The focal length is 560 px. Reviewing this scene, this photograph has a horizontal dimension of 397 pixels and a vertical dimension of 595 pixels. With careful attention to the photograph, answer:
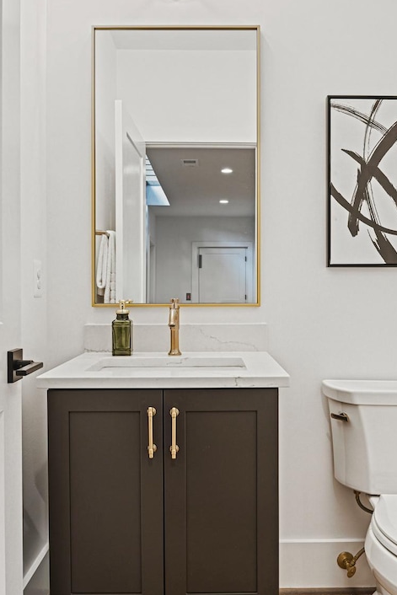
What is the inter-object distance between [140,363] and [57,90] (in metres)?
1.04

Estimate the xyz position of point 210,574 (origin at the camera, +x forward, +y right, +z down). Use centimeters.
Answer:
(151, 3, 74)

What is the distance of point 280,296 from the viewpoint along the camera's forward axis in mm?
2062

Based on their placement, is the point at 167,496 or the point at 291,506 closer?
the point at 167,496

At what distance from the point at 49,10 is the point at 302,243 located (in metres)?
1.25

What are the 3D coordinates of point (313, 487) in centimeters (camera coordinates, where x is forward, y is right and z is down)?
(206, 42, 70)

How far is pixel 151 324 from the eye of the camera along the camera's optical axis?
205 cm

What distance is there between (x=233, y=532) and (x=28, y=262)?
104cm

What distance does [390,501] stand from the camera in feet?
5.41

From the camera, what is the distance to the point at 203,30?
2.02m

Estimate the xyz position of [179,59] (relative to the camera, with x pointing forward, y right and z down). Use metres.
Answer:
(2.03, -0.07, -0.86)

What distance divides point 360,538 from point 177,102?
1.73 metres

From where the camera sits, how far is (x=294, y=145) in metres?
2.05

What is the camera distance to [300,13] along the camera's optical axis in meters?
2.04

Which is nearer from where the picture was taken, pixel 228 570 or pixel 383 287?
pixel 228 570

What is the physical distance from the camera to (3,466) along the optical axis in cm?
111

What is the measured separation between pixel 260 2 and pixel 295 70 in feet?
0.91

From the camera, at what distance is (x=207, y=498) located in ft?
4.97

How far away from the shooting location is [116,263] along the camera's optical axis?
2058mm

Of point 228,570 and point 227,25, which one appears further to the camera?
point 227,25

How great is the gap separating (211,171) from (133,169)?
0.93 ft
